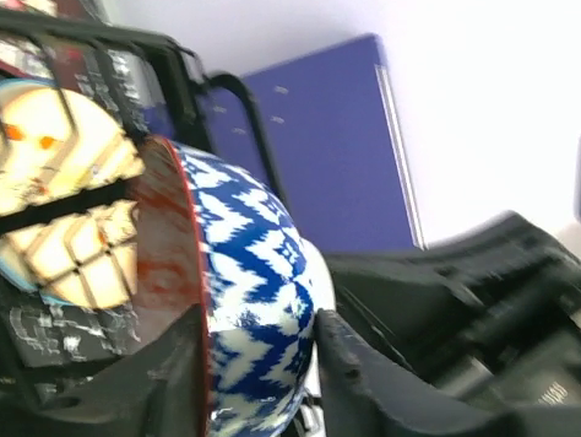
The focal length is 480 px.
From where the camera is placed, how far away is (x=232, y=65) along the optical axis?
2.178 ft

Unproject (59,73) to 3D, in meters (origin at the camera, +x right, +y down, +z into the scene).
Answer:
(-0.230, -0.145, 0.475)

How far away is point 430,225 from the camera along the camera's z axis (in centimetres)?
67.9

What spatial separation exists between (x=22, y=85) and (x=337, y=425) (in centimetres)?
41.1

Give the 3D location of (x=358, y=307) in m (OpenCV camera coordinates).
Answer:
(0.029, 0.038, 0.205)

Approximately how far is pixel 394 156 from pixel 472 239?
370mm

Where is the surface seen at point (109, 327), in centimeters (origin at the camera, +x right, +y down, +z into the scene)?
(-18.2, 10.9, 46.8)

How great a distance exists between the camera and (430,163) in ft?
2.14

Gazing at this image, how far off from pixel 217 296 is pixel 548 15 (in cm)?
60.3

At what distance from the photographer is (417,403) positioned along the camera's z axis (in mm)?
72

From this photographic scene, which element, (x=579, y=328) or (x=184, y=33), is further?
(x=184, y=33)

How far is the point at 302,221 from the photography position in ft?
2.08

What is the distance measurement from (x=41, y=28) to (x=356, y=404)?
126mm

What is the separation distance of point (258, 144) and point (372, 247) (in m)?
0.44

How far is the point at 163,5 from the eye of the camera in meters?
0.66

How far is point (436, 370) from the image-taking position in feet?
0.64

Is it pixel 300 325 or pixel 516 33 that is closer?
pixel 300 325

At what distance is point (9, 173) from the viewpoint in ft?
1.22

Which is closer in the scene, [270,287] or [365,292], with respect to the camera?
[270,287]

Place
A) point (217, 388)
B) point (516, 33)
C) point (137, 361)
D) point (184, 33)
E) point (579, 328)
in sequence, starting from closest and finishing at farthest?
1. point (137, 361)
2. point (217, 388)
3. point (579, 328)
4. point (516, 33)
5. point (184, 33)

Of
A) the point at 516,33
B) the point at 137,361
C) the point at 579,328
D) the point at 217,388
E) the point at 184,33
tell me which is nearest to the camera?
the point at 137,361

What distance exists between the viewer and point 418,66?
617 mm

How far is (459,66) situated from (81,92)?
1.457 ft
